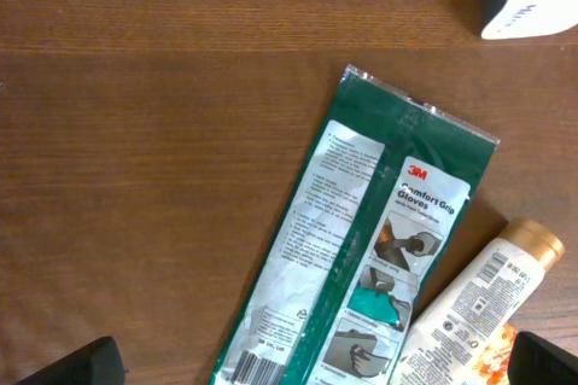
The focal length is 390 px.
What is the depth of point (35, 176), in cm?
29.4
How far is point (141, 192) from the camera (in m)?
0.306
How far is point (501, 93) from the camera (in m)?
0.351
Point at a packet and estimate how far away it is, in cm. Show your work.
Pixel: (396, 163)
Edge pixels: (274, 239), (413, 303)
Apparent size = √((413 − 274)² + (303 − 239)²) = 153 px
Real size ≈ 12.3 cm
Distance = focal length × real size / apparent size = 390 × 12.3 / 153 = 31.4 cm
